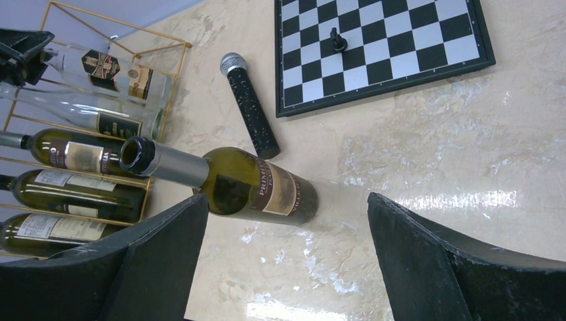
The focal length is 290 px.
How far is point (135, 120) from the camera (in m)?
0.580
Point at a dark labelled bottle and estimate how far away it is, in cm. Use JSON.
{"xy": [79, 152], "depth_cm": 54.3}
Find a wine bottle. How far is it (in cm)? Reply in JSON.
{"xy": [254, 192], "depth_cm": 29.5}
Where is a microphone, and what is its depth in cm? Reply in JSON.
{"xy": [232, 63], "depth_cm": 54.2}
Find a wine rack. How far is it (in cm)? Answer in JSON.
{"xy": [144, 53], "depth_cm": 76.7}
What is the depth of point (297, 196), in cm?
37.3
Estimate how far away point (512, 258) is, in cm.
6.8
